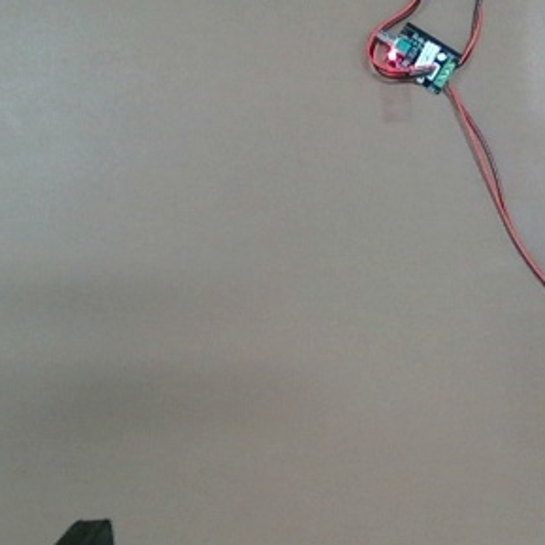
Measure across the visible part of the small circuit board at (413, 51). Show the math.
True size ≈ 5.0 cm
Edge pixels: (394, 38), (449, 75)
Size in the image = √((449 − 394)² + (75 − 38)²) = 66 px
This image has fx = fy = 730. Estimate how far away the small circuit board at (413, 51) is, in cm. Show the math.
Depth = focal length × true size ÷ size in the image = 730 × 5.0 ÷ 66 = 55.3 cm
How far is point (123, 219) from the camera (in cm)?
57.3
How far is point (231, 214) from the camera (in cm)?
57.4
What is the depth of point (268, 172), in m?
0.571
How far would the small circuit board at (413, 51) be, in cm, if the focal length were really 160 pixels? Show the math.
Depth = focal length × true size ÷ size in the image = 160 × 5.0 ÷ 66 = 12.1 cm
